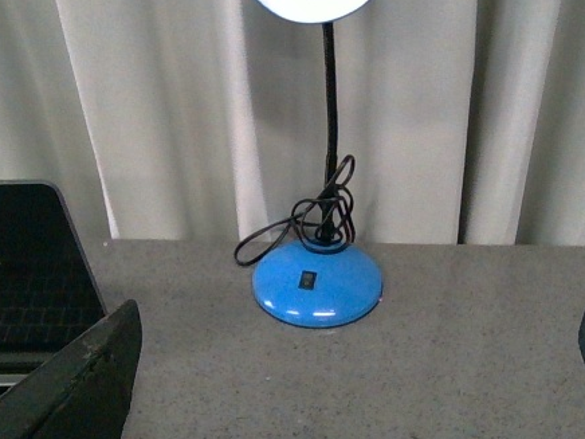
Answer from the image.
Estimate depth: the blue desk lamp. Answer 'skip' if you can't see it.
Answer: 21.4 in
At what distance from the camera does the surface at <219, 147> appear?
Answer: 25.0 in
